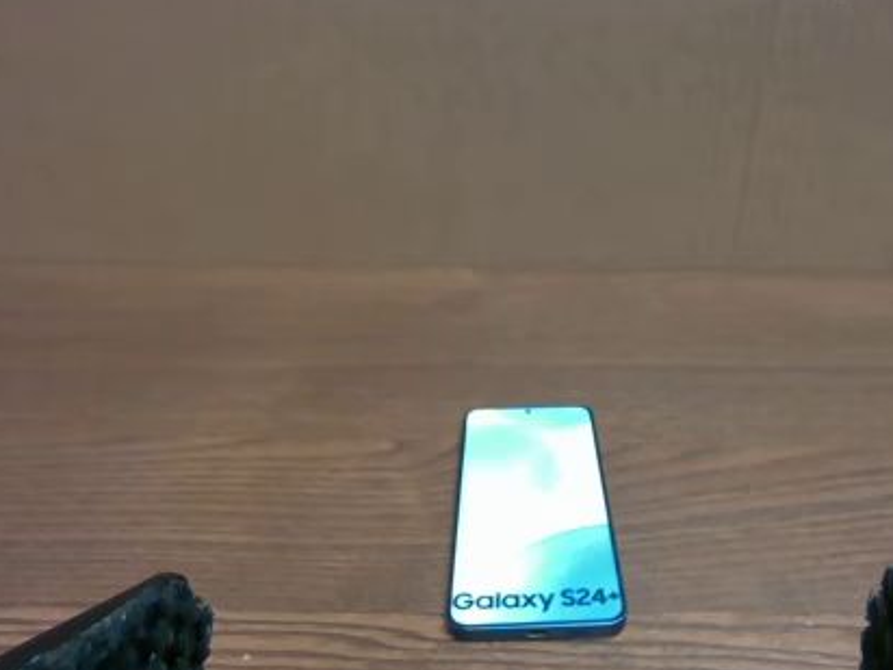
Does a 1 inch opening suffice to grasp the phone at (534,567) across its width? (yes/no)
No.
